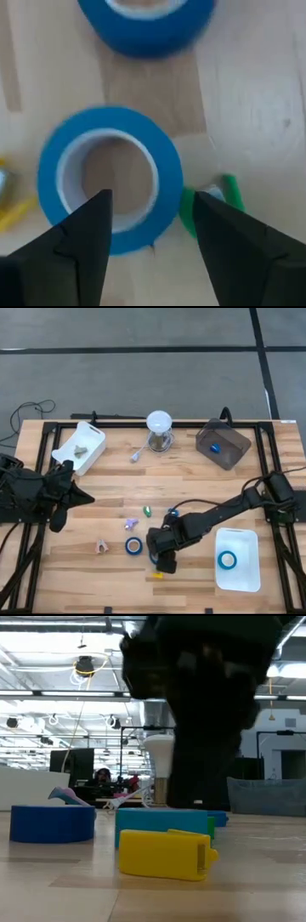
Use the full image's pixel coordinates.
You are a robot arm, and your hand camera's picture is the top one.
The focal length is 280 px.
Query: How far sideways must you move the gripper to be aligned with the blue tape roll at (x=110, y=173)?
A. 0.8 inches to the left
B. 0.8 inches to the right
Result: A
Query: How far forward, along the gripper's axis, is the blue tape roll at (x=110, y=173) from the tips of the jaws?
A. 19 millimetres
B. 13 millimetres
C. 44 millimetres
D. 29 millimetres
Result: D
